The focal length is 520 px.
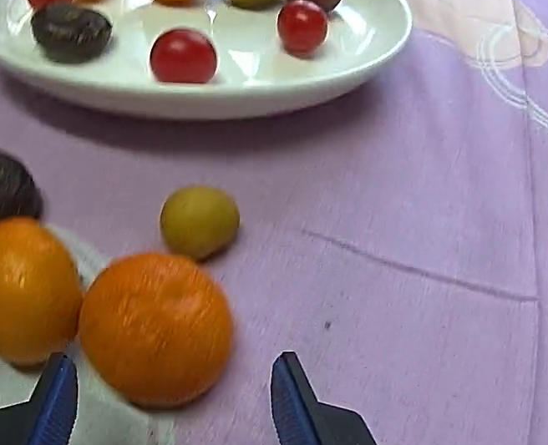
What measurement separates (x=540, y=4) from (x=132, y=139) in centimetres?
38.3

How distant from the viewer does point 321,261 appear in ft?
0.620

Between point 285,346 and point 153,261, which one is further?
point 285,346

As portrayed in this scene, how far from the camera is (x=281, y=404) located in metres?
0.111

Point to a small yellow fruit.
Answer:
(197, 219)

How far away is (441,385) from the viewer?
16.2 cm

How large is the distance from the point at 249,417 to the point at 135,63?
7.23 inches

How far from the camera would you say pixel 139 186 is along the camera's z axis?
0.201 metres

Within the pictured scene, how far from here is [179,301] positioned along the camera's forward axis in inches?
5.26

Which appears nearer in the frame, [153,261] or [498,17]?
[153,261]

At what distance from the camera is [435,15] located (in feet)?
1.122

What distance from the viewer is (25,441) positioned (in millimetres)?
77

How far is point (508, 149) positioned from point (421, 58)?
8.3cm

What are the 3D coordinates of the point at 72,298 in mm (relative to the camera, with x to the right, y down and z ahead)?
(-56, 21, 134)

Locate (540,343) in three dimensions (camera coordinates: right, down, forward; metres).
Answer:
(0.105, 0.045, 0.177)

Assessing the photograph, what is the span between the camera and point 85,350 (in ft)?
0.433

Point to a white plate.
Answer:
[373,58]

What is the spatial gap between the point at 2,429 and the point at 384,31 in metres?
0.271

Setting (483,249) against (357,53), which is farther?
(357,53)
